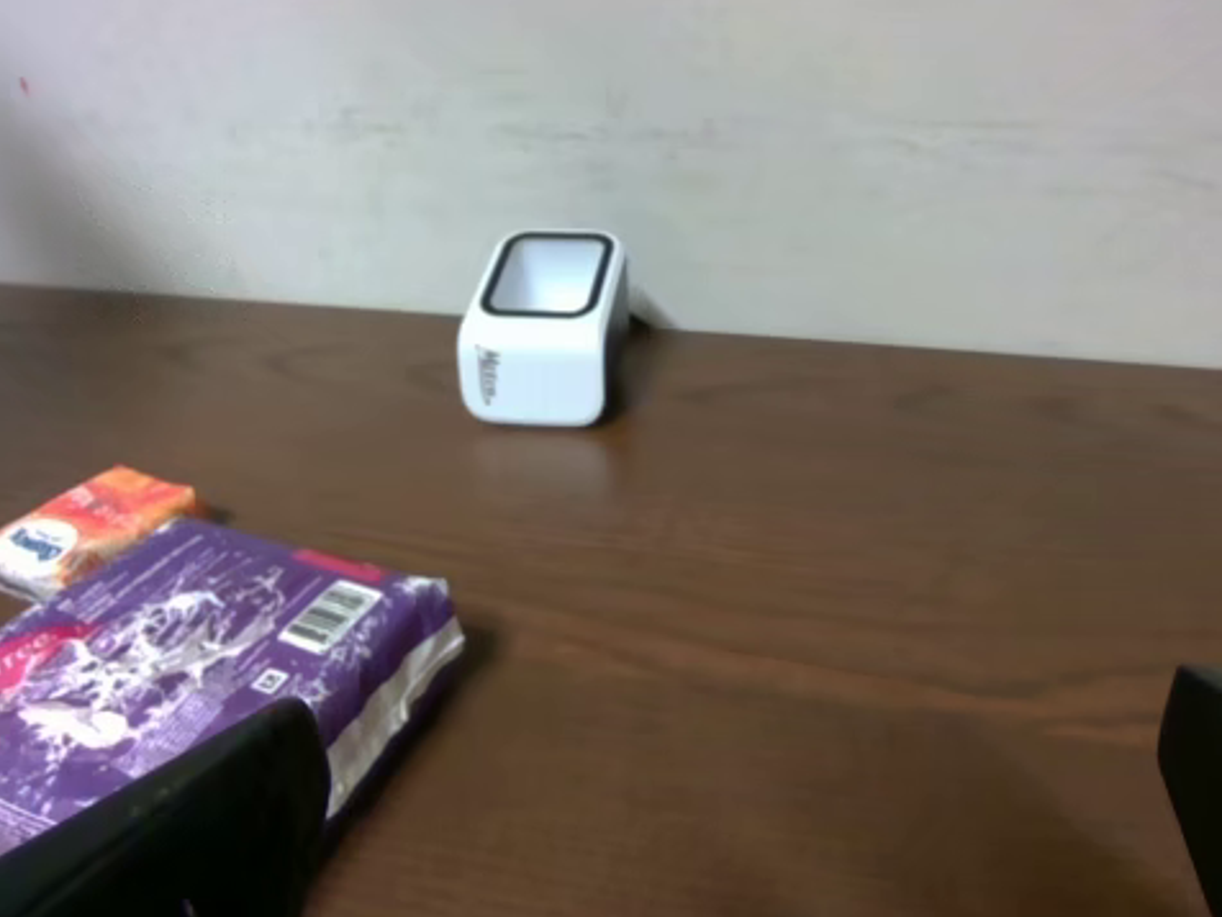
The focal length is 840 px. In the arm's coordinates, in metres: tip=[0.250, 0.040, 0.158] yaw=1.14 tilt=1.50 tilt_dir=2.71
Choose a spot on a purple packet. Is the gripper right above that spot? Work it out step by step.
Purple packet: at (224, 622)
Going straight down, the gripper lands: below the image
Offset right in the image ~ -0.160 m
Offset up in the image ~ 0.141 m
Image right, in the arm's axes = (cos(yaw), sin(yaw)) = (cos(1.14), sin(1.14)) = (0.418, 0.909)
Image up, in the arm's axes = (-sin(yaw), cos(yaw)) = (-0.909, 0.418)
Move = offset right * image right + offset up * image up = -0.160 * (0.418, 0.909) + 0.141 * (-0.909, 0.418) = (-0.195, -0.087) m
Target = tip + move = (0.250, 0.040) + (-0.195, -0.087) = (0.055, -0.047) m
Distance to move = sqrt((-0.195)**2 + (-0.087)**2) = 0.214 m
Lined up (within 0.02 m)? 0.214 >= 0.02, so no
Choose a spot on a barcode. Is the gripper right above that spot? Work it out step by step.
Barcode: at (345, 602)
Going straight down, the gripper lands: below the image
Offset right in the image ~ -0.129 m
Offset up in the image ~ 0.155 m
Image right, in the arm's axes = (cos(yaw), sin(yaw)) = (cos(1.14), sin(1.14)) = (0.418, 0.909)
Image up, in the arm's axes = (-sin(yaw), cos(yaw)) = (-0.909, 0.418)
Move = offset right * image right + offset up * image up = -0.129 * (0.418, 0.909) + 0.155 * (-0.909, 0.418) = (-0.195, -0.052) m
Target = tip + move = (0.250, 0.040) + (-0.195, -0.052) = (0.055, -0.012) m
Distance to move = sqrt((-0.195)**2 + (-0.052)**2) = 0.202 m
Lined up (within 0.02 m)? 0.202 >= 0.02, so no
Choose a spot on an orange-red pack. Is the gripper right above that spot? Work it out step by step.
Orange-red pack: at (80, 530)
Going straight down, the gripper lands: below the image
Offset right in the image ~ -0.286 m
Offset up in the image ~ 0.236 m
Image right, in the arm's axes = (cos(yaw), sin(yaw)) = (cos(1.14), sin(1.14)) = (0.418, 0.909)
Image up, in the arm's axes = (-sin(yaw), cos(yaw)) = (-0.909, 0.418)
Move = offset right * image right + offset up * image up = -0.286 * (0.418, 0.909) + 0.236 * (-0.909, 0.418) = (-0.334, -0.161) m
Target = tip + move = (0.250, 0.040) + (-0.334, -0.161) = (-0.084, -0.121) m
Distance to move = sqrt((-0.334)**2 + (-0.161)**2) = 0.371 m
Lined up (within 0.02 m)? 0.371 >= 0.02, so no
